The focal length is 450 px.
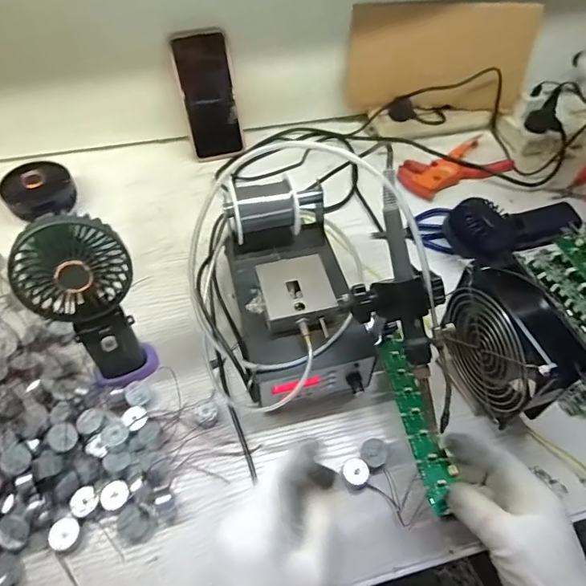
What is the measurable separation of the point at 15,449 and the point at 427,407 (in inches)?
13.50

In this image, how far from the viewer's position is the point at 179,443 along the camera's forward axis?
1.339 ft

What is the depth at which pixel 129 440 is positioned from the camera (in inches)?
16.09

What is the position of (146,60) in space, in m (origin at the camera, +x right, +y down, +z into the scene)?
(-0.192, -0.305, 0.591)

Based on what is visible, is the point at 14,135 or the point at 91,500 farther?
the point at 14,135

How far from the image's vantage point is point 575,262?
485 millimetres

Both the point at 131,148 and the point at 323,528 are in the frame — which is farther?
the point at 131,148

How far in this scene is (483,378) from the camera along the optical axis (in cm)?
41.1

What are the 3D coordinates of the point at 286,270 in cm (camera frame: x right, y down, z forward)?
(-0.6, -2.2, 42.4)

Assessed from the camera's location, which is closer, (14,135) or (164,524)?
(164,524)

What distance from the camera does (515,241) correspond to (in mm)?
543

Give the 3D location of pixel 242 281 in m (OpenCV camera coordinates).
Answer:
(-0.051, -0.012, 0.446)

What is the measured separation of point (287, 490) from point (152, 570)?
16.2 centimetres

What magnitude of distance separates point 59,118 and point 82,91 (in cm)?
4.9

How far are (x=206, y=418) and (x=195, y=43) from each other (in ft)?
3.09

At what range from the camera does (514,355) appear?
359 mm

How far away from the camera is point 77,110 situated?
61.1 centimetres

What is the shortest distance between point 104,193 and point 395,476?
506 millimetres

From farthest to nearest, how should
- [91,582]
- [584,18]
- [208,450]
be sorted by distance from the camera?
[584,18]
[208,450]
[91,582]

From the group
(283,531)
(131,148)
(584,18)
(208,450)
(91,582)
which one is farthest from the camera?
(584,18)

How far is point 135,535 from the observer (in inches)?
14.29

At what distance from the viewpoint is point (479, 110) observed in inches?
27.87

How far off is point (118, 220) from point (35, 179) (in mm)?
109
